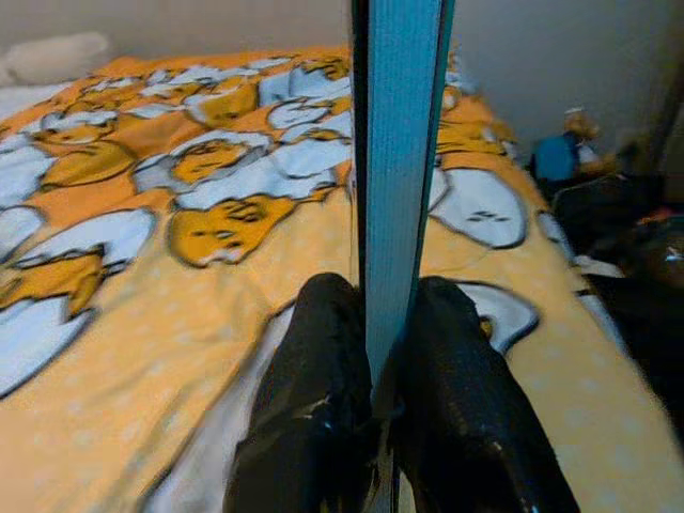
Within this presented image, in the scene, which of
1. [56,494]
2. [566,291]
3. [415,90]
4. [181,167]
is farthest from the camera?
[181,167]

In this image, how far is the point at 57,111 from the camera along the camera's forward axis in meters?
0.879

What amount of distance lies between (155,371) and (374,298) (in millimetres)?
263

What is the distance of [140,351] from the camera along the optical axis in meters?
0.310

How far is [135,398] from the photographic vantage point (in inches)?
10.96

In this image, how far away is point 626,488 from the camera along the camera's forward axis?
21.8cm

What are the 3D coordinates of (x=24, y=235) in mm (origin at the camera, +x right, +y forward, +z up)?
(-339, 469, 19)

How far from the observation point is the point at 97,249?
0.422m

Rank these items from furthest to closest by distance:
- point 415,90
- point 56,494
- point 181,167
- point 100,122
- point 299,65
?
1. point 299,65
2. point 100,122
3. point 181,167
4. point 56,494
5. point 415,90

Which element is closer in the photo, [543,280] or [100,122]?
[543,280]

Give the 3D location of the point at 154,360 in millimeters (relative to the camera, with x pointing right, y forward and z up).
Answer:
(-127, 301, -75)

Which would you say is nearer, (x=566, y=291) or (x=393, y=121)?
(x=393, y=121)

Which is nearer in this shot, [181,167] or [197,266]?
[197,266]

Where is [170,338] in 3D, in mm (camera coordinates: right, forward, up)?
(-122, 315, -62)

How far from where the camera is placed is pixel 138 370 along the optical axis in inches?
11.66

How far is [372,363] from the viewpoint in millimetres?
80

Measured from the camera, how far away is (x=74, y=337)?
1.089 ft

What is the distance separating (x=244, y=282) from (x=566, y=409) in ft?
0.794

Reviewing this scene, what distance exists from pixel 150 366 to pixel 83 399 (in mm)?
44

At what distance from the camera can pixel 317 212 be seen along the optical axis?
42.7cm

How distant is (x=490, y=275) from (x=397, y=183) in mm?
282

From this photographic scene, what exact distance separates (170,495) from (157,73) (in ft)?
3.604

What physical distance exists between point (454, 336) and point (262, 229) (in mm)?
361
